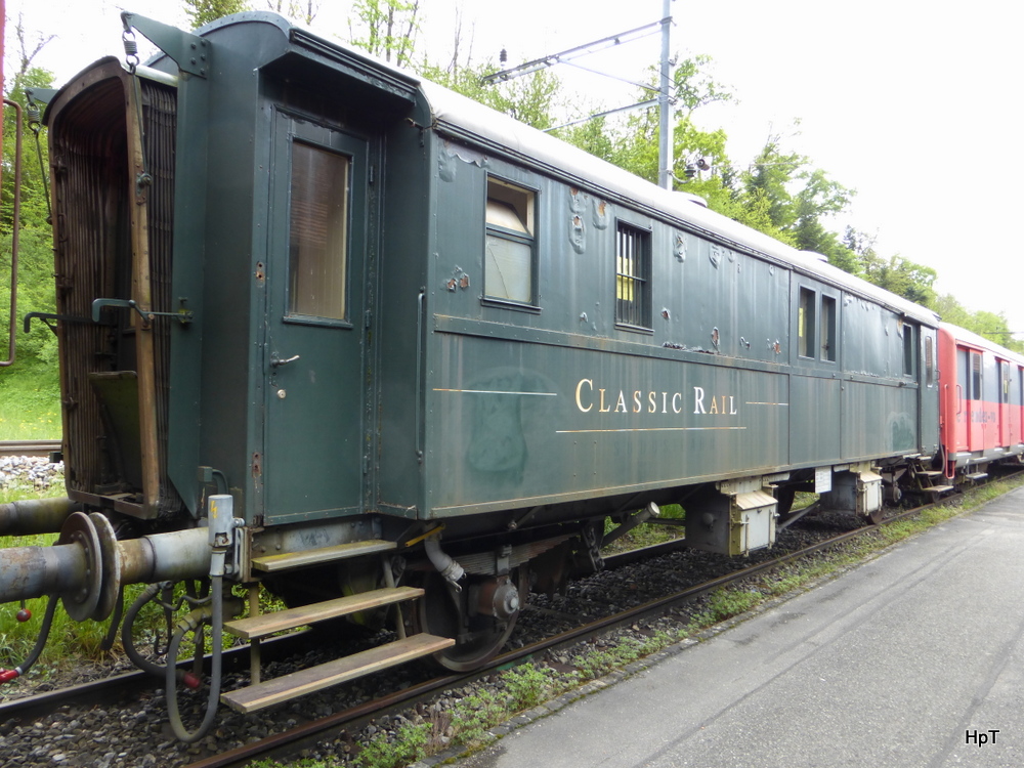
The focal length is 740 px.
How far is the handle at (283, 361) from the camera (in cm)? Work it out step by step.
Edge pixels: (270, 363), (299, 358)
Actual span: about 14.4 cm
Span in the image = sqrt((299 - 270)^2 + (363 - 358)^2) = 29 px
Depth = focal length * actual span / span in the image = 740 * 14.4 / 29 = 367.4 cm
